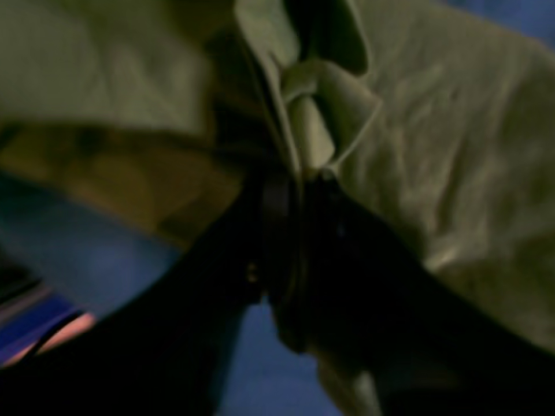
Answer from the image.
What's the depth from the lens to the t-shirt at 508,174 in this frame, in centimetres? about 14 centimeters
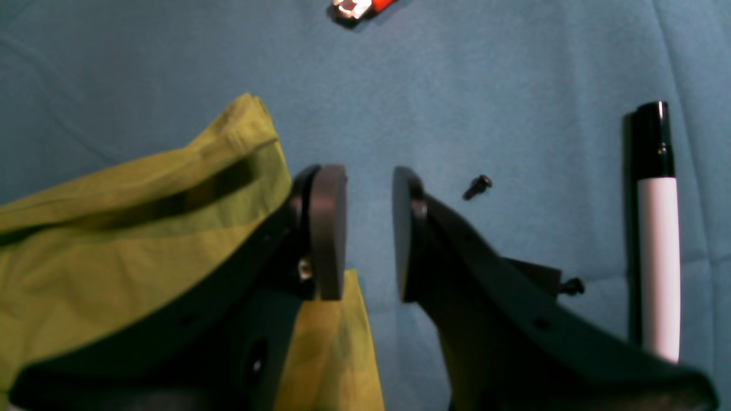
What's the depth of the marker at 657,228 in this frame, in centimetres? about 16 centimeters
